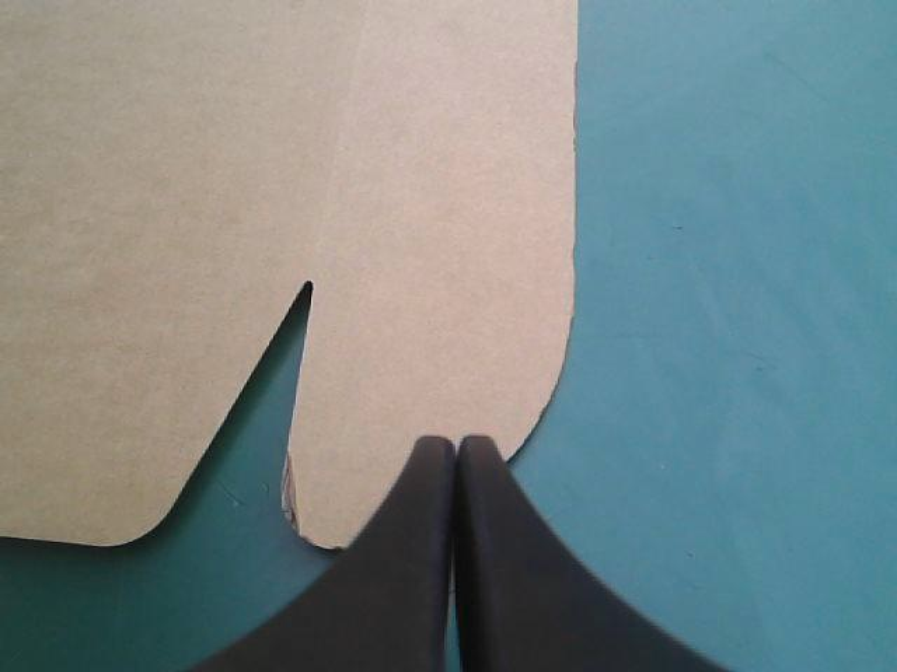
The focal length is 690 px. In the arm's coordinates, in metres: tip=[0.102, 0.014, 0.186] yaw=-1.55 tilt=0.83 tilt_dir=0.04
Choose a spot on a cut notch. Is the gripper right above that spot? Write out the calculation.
Cut notch: pixel (286, 371)
Spot straight below the gripper: (453, 561)
Error right in the image ≈ -0.061 m
Error up in the image ≈ 0.063 m
Image right, in the arm's axes = (cos(yaw), sin(yaw)) = (cos(-1.55), sin(-1.55)) = (0.021, -1.000)
Image up, in the arm's axes = (-sin(yaw), cos(yaw)) = (1.000, 0.021)
Move = error right * image right + error up * image up = -0.061 * (0.021, -1.000) + 0.063 * (1.000, 0.021) = (0.062, 0.062) m
Goal = tip + move = (0.102, 0.014) + (0.062, 0.062) = (0.164, 0.076) m
Distance to move = sqrt(0.062^2 + 0.062^2) = 0.088 m
Lined up (within 0.02 m)? 0.088 >= 0.02, so no
